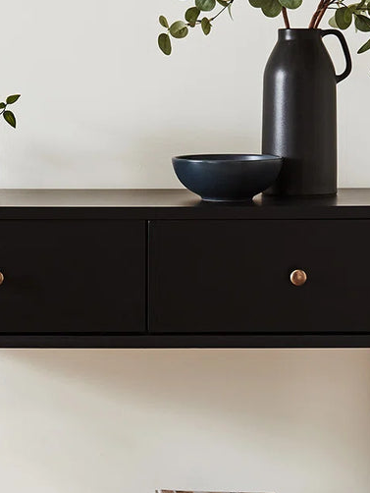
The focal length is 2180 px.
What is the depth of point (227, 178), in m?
3.17
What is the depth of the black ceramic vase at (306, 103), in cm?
326.5
